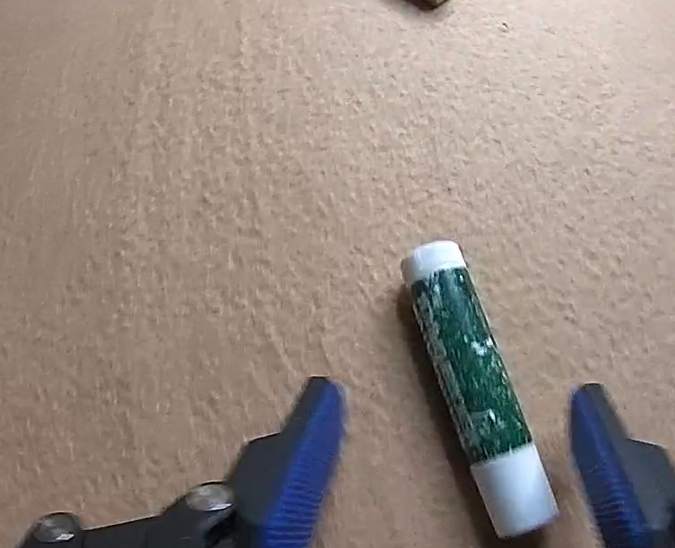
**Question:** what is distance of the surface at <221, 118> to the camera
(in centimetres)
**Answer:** 16.0 cm

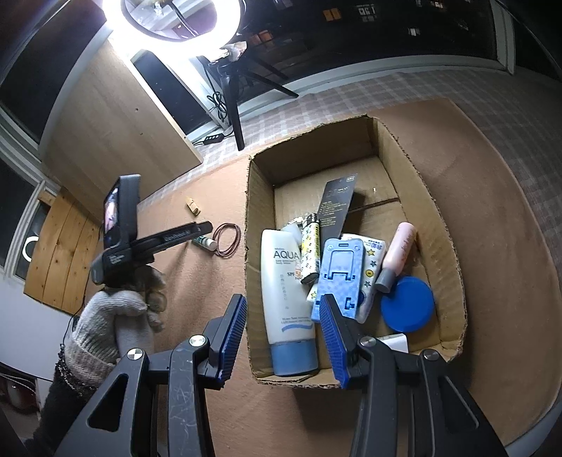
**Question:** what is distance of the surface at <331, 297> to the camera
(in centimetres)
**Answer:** 11.2 cm

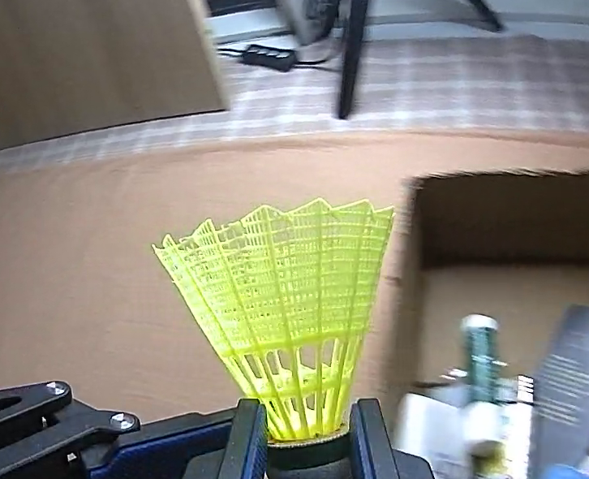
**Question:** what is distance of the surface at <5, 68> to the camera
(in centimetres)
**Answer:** 46.9 cm

